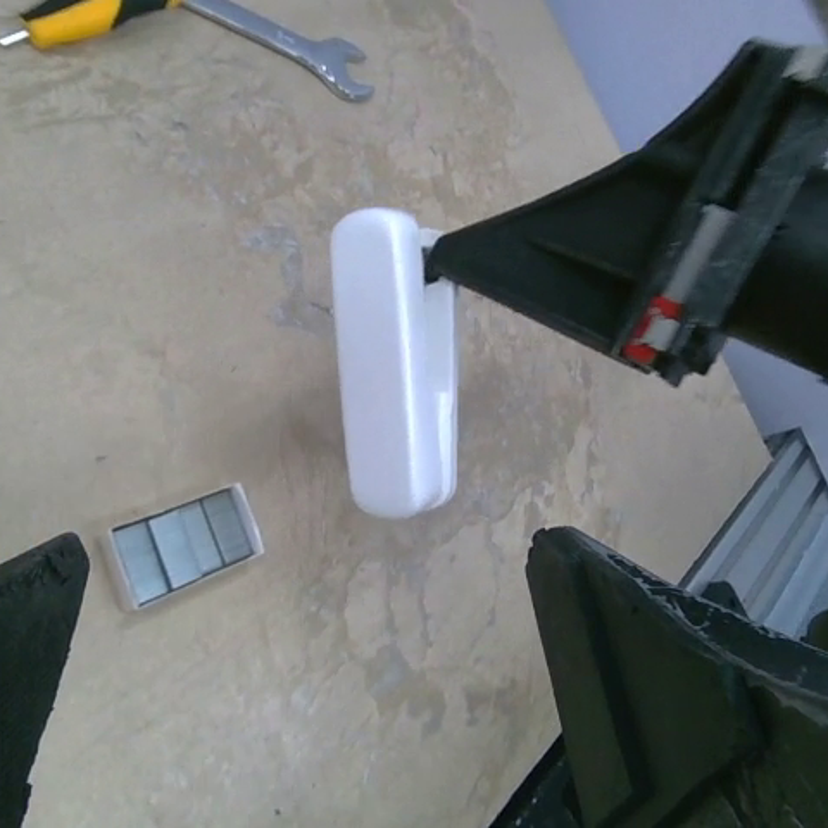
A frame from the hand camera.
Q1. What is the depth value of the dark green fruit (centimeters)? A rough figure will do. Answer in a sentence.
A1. I don't see a dark green fruit.

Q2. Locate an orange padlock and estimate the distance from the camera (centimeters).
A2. I don't see any orange padlock in this image.

Q3. Give the pixel coordinates of the small white tray.
A3. x=125, y=589

